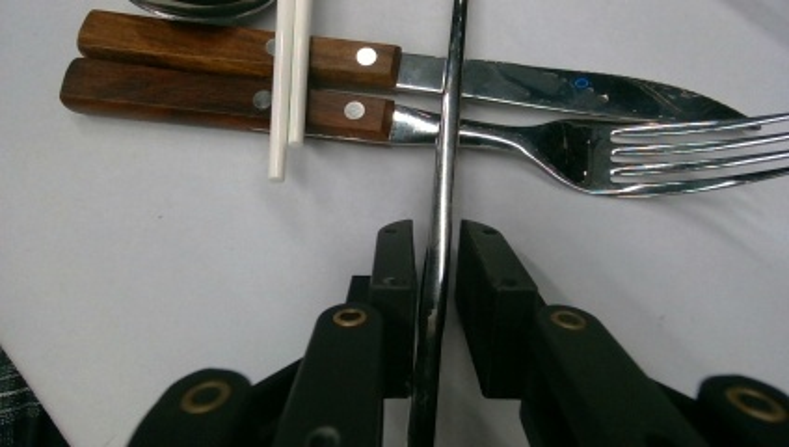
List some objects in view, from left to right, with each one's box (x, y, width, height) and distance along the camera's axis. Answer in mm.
1. fork with wooden handle: [61, 60, 728, 137], 114 mm
2. knife with wooden handle: [78, 11, 664, 108], 117 mm
3. white chopstick: [268, 0, 28, 183], 108 mm
4. white chopstick: [288, 0, 25, 147], 114 mm

